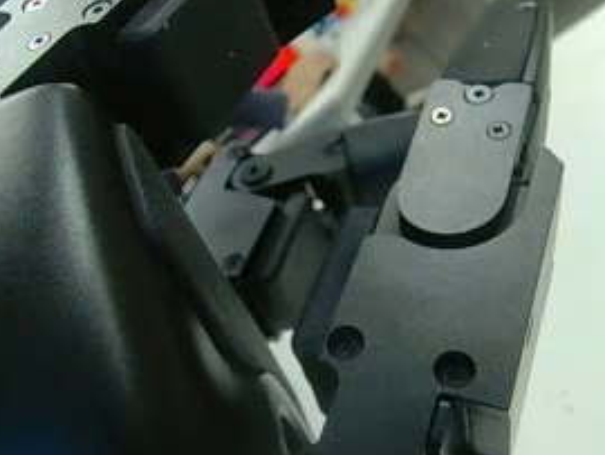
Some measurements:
From where the picture was taken, point column 585, row 45 is about 23.6 inches away.
The distance separating point column 601, row 180 and point column 500, row 397 is roughly 16.6 inches.
In this image, the depth of point column 583, row 193 is roughly 17.5 inches.
Point column 579, row 211 and point column 585, row 45 are 9.4 inches apart.
The range from the camera to point column 579, row 211 is 17.0 inches.
